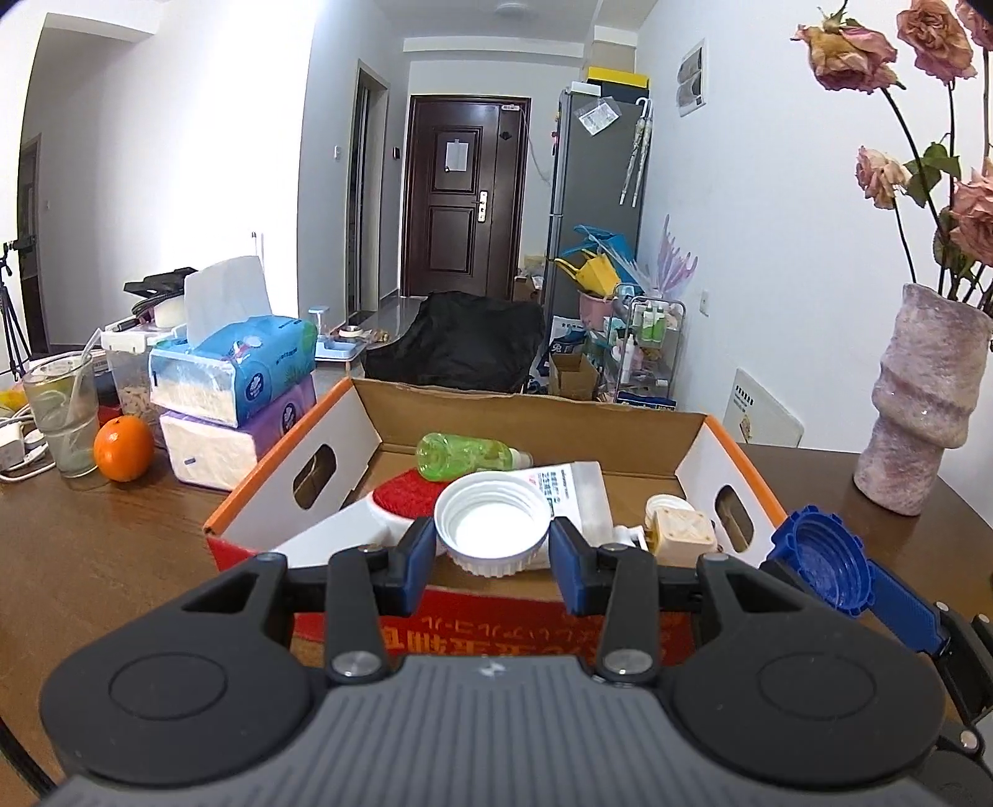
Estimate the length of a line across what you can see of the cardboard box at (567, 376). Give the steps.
Physical size ≈ 22.5 cm
Endpoints: (550, 375), (597, 378)
Apparent size = √((597 − 550)² + (378 − 375)²) = 47 px
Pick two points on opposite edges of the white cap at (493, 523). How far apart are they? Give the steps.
Physical size ≈ 3.8 cm
Endpoints: (449, 486), (533, 557)
Apparent size = √((533 − 449)² + (557 − 486)²) = 110 px
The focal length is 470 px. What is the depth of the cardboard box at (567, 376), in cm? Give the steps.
Distance from the camera = focal length × physical size ÷ apparent size = 470 × 22.5 ÷ 47 = 225.0 cm
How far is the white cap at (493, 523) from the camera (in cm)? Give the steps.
Distance from the camera = focal length × physical size ÷ apparent size = 470 × 3.8 ÷ 110 = 16.2 cm
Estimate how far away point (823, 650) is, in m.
0.052
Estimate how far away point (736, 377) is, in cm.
130.6
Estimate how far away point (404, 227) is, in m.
4.236
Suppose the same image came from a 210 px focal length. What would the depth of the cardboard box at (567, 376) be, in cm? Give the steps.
Distance from the camera = focal length × physical size ÷ apparent size = 210 × 22.5 ÷ 47 = 100.5 cm
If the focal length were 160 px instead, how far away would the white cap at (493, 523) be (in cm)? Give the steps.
Distance from the camera = focal length × physical size ÷ apparent size = 160 × 3.8 ÷ 110 = 5.5 cm
